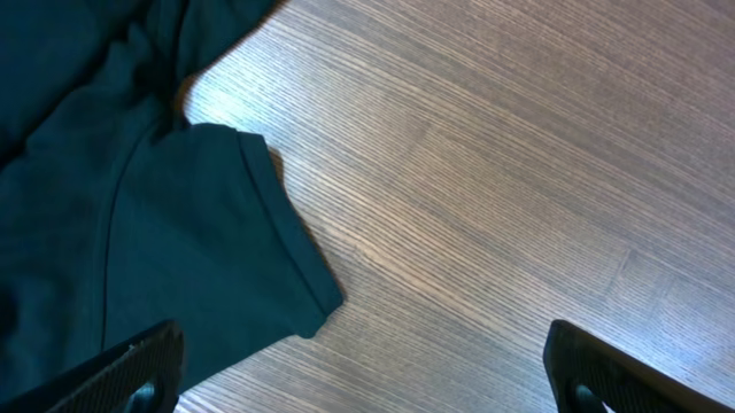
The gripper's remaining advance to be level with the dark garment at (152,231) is 115 mm.
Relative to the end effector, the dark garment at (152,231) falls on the left.
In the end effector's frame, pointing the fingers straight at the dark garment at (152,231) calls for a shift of 124 mm to the left and 34 mm down.
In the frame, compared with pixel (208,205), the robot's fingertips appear lower.
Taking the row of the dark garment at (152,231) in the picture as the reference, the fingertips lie below it.
